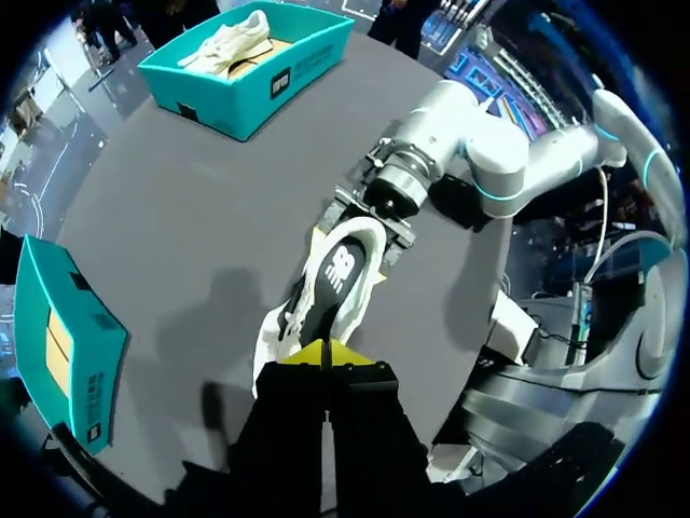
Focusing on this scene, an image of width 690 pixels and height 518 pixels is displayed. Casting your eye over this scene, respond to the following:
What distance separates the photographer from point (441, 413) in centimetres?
34.8

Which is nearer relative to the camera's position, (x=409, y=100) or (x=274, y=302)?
(x=274, y=302)

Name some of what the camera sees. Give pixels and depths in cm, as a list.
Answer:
- insole (331,278): 30.7 cm

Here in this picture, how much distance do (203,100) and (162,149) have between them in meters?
0.138

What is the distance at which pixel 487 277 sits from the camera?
1.376 ft

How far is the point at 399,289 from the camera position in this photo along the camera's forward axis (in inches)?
14.54

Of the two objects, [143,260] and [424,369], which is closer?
[143,260]

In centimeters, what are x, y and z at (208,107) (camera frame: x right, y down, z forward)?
(-21.9, -25.7, 27.9)

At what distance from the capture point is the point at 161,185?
0.305 meters

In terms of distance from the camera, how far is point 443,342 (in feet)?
1.221

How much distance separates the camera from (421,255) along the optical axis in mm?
389

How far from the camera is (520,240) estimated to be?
153.2cm

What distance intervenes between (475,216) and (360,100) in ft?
1.202

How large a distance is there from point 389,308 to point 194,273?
316mm

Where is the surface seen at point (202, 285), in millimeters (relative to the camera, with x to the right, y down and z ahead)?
(-207, 41, 303)

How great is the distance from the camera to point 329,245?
27.0 cm

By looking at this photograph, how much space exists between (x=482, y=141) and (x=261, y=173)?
352 millimetres

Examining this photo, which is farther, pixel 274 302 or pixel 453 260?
pixel 453 260
